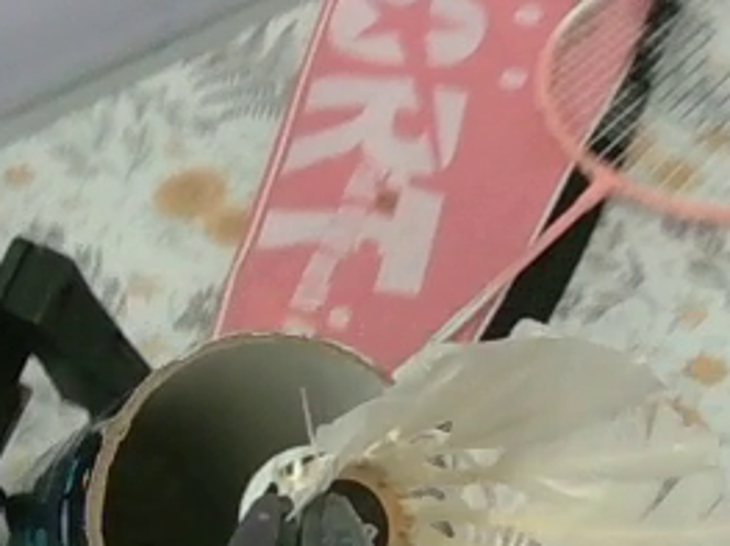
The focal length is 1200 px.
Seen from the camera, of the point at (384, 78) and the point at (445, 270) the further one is the point at (384, 78).
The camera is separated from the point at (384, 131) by 0.738 m.
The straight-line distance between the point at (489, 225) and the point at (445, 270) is 0.043 m.
